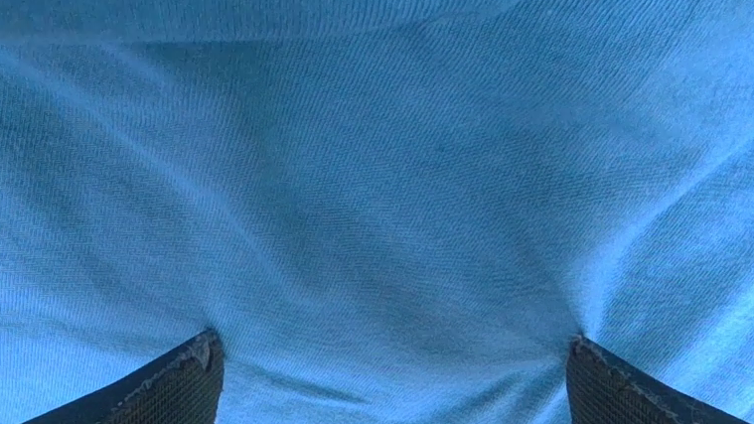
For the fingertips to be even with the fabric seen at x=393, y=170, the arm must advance 2cm.
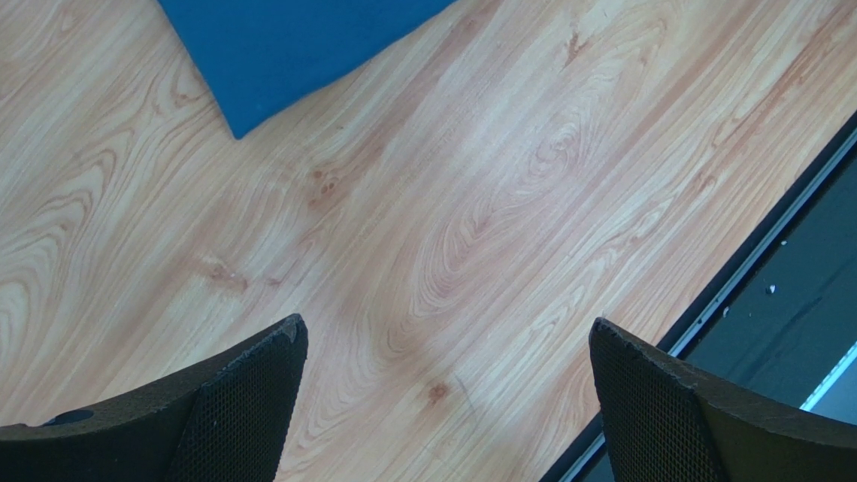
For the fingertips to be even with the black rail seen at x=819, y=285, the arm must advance 17cm.
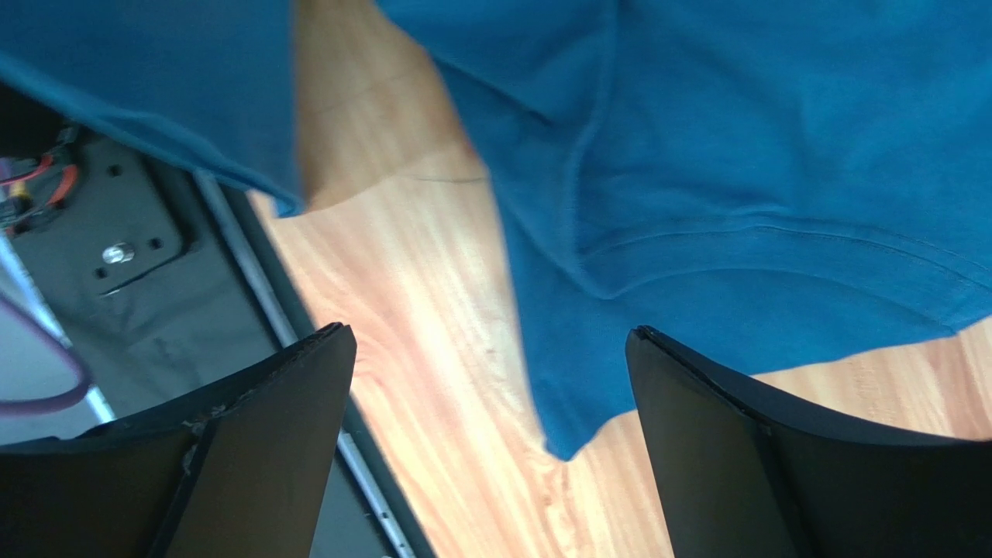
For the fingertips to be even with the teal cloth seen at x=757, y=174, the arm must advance 8cm.
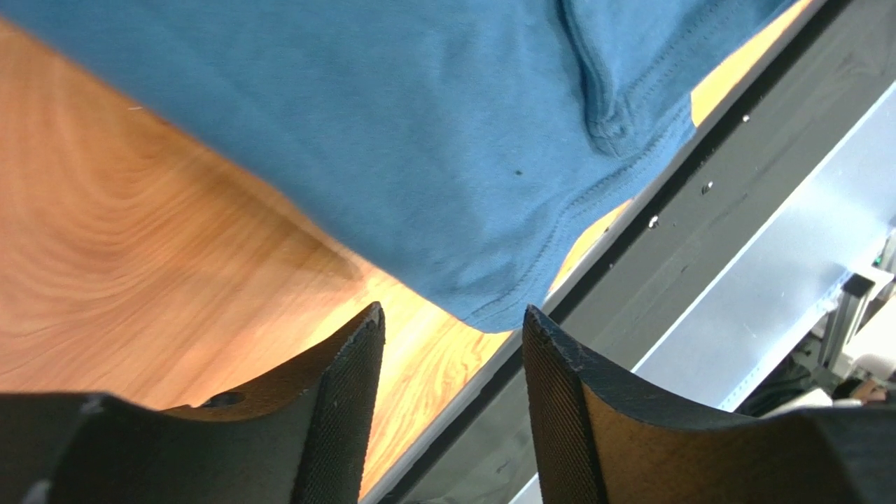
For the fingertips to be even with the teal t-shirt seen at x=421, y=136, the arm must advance 3cm.
